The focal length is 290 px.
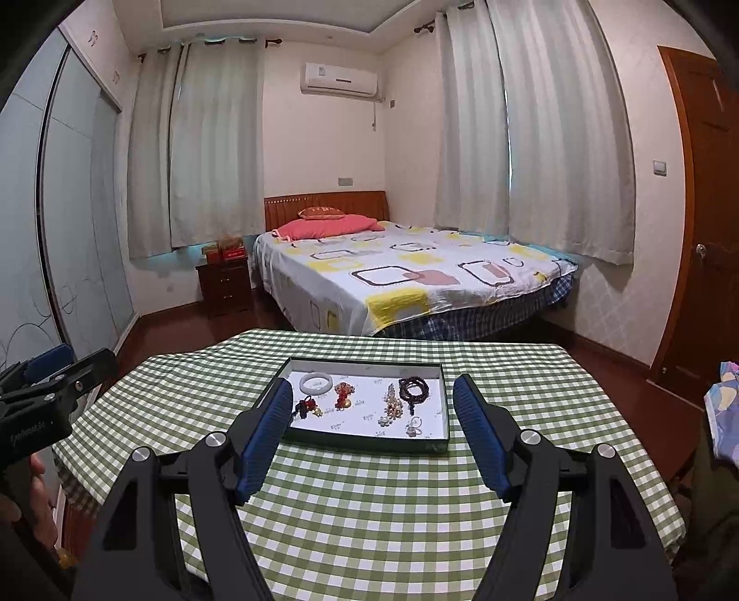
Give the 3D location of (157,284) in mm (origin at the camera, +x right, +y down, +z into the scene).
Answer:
(-2029, -245, 2094)

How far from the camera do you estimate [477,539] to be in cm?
23.8

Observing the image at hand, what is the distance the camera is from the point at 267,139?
7.405ft

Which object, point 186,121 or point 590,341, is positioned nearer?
point 590,341

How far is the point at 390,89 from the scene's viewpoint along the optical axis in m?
2.488

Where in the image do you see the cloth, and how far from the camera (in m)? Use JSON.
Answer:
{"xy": [370, 509], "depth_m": 0.298}

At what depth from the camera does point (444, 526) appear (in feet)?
0.868

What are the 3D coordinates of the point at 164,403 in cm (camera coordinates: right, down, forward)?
(-45.1, 20.2, 46.7)

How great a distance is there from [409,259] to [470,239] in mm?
846

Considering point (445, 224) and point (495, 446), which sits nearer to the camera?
point (495, 446)

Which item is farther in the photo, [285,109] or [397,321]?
[285,109]

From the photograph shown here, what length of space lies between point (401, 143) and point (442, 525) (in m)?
3.112

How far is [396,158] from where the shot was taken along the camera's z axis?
274.6 centimetres

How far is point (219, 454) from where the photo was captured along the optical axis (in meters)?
0.066

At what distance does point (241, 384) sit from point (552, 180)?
6.051 feet

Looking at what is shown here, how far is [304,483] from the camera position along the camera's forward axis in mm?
335

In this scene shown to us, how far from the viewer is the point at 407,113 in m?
2.419

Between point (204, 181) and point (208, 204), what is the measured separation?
22.1cm
